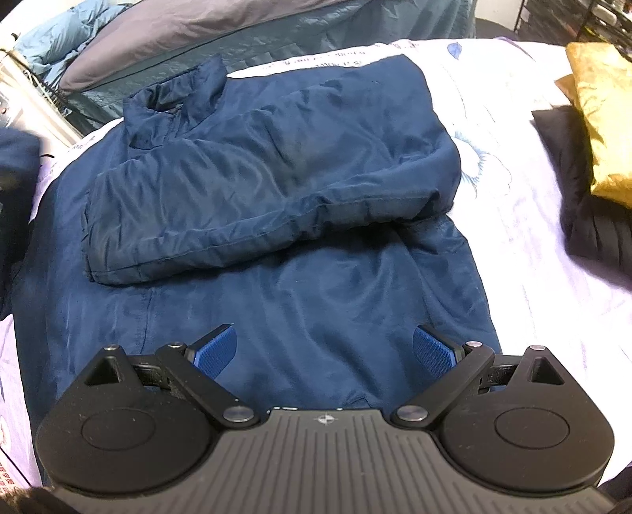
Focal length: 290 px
Q: How far into the scene is the lavender bed sheet at pixel (525, 221), counting from the camera? Use meters. Roughly is fine.
A: 0.24 m.
Q: What depth would a depth sensor at the camera report for the grey pillow at pixel (205, 31)? Use meters. Roughly is fine.
A: 0.58 m.
Q: Is the large navy jacket at pixel (277, 166) more distant from the camera than 0.1 m?
A: Yes.
Q: How far apart, point to point, are the lavender bed sheet at pixel (525, 221) and the large navy jacket at pixel (277, 166)? Use meters. Roughly is fine.
A: 0.25 m.
Q: Can you tell how far the point at (165, 280) is from the camera? Use meters. Roughly is fine.
A: 0.24 m.
Q: the depth at the point at (233, 285)? Use meters. Roughly is fine.
A: 0.23 m.
